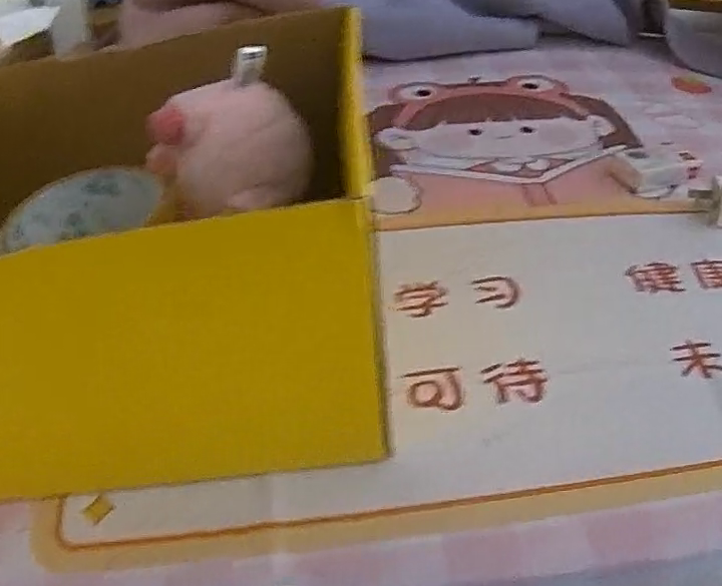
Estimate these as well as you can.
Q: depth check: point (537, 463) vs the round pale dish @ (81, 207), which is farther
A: round pale dish @ (81, 207)
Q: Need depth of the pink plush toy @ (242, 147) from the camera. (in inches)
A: 13.5
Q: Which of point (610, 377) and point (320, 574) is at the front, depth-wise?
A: point (320, 574)
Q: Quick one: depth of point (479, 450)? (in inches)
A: 11.3
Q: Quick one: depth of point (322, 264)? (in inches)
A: 8.9
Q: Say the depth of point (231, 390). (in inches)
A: 9.9
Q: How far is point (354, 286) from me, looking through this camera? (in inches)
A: 9.1
